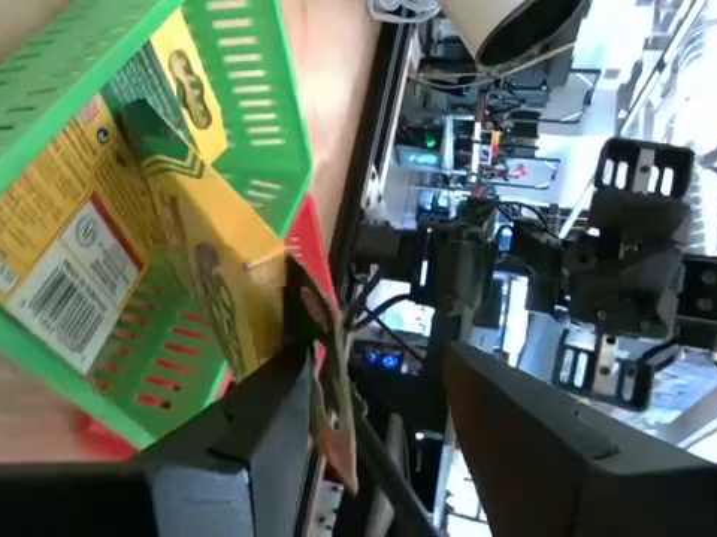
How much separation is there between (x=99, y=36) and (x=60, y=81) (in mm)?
23

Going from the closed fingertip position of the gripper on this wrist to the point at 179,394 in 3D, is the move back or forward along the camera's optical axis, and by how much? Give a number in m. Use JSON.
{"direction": "forward", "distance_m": 0.058}

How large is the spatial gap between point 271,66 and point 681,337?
306 mm

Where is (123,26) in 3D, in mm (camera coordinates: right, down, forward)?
(-61, -63, 122)

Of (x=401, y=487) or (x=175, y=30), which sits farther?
(x=401, y=487)

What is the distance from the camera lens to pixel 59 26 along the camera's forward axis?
0.467 feet

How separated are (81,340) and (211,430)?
4.28 inches

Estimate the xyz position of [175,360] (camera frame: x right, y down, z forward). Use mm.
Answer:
(-68, 34, 175)

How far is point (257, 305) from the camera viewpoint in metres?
0.108

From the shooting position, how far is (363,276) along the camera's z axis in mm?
515

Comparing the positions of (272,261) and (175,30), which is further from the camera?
(175,30)

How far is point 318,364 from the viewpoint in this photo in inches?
4.26

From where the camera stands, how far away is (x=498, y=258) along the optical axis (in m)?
0.476

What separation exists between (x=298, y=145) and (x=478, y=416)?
0.556ft

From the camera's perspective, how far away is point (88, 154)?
0.465 ft

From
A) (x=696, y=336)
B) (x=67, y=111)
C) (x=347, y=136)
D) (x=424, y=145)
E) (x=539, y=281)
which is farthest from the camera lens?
(x=424, y=145)

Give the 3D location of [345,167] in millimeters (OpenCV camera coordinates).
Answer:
(-14, -103, 498)

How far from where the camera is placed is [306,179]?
0.230m

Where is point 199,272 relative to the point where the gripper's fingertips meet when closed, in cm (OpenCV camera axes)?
(-5.2, -1.9, 3.0)

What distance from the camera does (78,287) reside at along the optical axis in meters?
0.145

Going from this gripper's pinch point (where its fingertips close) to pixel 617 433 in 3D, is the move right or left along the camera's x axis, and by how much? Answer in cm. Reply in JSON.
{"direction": "right", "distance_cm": 3.0}

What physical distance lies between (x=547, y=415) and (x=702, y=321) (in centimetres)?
31.6

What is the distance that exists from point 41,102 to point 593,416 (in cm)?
12.2

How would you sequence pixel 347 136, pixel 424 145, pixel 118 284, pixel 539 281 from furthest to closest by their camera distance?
pixel 424 145, pixel 347 136, pixel 539 281, pixel 118 284

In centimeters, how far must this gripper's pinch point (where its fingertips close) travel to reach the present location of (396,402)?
68.2

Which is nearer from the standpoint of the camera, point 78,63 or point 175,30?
point 78,63

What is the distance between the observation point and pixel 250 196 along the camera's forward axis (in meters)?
0.224
